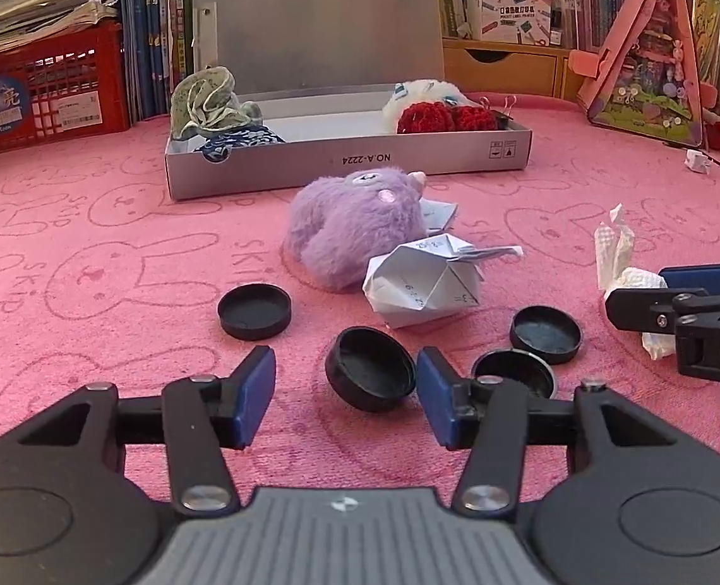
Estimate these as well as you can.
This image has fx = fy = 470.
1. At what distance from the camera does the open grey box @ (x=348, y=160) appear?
Around 34.0 centimeters
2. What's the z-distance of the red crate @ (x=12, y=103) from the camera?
Around 46.1 centimeters
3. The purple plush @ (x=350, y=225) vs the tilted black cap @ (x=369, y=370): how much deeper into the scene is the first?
Around 5.2 centimeters
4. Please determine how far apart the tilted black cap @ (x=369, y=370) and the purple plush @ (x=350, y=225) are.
Around 7.8 centimeters
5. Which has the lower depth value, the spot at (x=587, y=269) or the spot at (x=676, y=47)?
The spot at (x=587, y=269)
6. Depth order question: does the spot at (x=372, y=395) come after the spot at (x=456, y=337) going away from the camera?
No
